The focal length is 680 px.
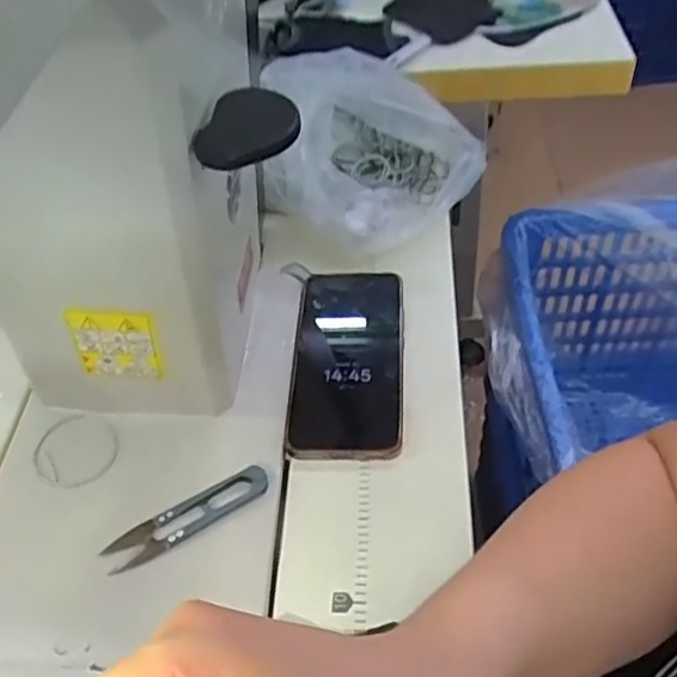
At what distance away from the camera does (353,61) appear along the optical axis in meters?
0.569

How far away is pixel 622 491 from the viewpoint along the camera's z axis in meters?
0.324

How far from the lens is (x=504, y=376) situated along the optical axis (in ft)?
2.251

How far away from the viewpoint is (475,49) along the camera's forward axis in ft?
2.354

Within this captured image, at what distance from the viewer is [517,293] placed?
2.515ft

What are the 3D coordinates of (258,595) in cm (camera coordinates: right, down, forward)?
(-4.4, 14.3, 38.0)

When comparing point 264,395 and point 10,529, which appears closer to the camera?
point 10,529

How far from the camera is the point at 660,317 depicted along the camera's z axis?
3.182 feet

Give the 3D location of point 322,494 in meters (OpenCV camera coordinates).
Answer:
(-0.010, 0.098, 0.426)

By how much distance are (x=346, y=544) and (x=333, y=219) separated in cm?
24.8

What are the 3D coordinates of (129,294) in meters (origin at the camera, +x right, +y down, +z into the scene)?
(-0.114, -0.024, 0.370)

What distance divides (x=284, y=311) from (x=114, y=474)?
0.171 meters

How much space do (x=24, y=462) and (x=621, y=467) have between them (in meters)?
0.352

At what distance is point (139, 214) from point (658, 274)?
0.768m

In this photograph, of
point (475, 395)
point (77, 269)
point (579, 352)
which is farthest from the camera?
point (475, 395)

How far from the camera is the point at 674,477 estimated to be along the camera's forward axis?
1.066ft

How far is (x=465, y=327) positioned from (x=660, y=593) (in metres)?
1.056

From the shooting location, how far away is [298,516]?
41.7cm

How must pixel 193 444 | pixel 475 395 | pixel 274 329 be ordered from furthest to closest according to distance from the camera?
pixel 475 395 > pixel 274 329 > pixel 193 444

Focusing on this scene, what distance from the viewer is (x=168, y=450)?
0.444 meters

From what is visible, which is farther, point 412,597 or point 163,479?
point 163,479

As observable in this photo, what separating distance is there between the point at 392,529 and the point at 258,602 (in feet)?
0.288

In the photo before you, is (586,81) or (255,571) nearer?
(255,571)
